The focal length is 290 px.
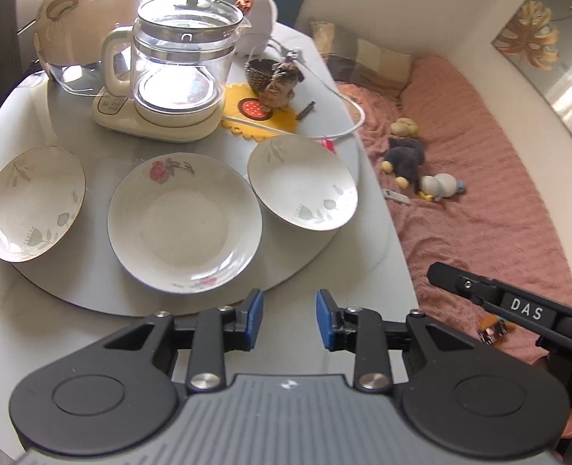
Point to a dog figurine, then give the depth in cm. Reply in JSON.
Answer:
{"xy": [279, 84], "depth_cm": 48.9}

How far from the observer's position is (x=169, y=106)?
38.1cm

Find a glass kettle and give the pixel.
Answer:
[179,66]

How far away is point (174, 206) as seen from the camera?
1.239ft

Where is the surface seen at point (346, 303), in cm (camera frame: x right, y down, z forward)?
(9.4, 11.0, 43.2)

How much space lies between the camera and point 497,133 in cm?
115.0

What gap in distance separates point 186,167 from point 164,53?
0.168 m

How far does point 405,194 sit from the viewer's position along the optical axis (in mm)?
1199

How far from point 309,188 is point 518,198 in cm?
121.0

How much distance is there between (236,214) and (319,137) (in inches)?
10.22

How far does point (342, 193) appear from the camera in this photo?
47.7cm

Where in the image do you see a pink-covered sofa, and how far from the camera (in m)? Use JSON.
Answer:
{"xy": [481, 180], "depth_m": 1.188}

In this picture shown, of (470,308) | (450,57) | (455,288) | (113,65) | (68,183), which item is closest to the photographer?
(455,288)

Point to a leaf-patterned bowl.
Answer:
[32, 204]

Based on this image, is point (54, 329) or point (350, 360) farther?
point (350, 360)

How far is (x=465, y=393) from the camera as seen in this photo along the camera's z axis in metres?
0.049

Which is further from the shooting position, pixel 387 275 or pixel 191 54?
pixel 387 275

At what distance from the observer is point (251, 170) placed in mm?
414

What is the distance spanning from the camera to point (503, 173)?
1.108m

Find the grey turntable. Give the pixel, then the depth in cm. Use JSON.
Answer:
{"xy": [301, 256], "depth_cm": 41.9}

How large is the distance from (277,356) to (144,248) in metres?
0.223

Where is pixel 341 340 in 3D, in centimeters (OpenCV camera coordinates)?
(2.1, 4.2, 10.4)

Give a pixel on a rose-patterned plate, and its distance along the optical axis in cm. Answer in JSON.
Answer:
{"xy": [184, 226], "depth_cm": 37.0}
